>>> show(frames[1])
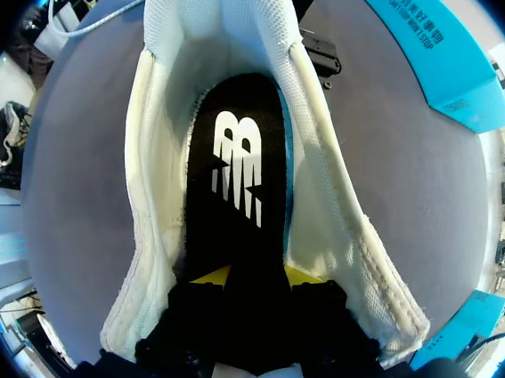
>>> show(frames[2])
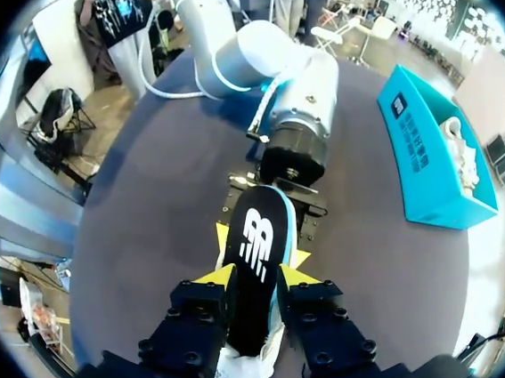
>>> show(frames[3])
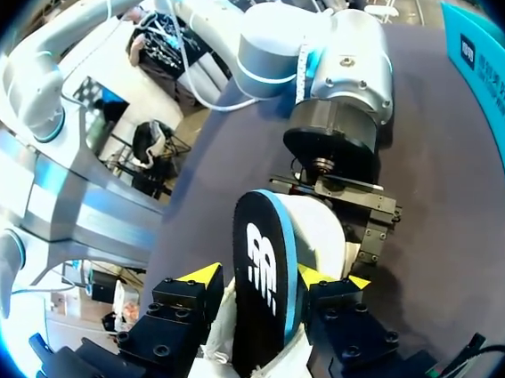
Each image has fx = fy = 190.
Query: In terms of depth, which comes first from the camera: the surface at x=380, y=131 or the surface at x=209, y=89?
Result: surface at x=380, y=131
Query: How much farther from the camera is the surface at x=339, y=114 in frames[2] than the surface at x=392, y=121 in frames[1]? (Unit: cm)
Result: 22.3
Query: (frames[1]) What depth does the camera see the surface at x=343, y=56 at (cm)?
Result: 15.2
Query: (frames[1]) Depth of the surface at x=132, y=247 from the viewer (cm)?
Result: 12.6
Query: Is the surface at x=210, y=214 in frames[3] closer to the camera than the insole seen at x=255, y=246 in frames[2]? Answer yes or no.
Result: no
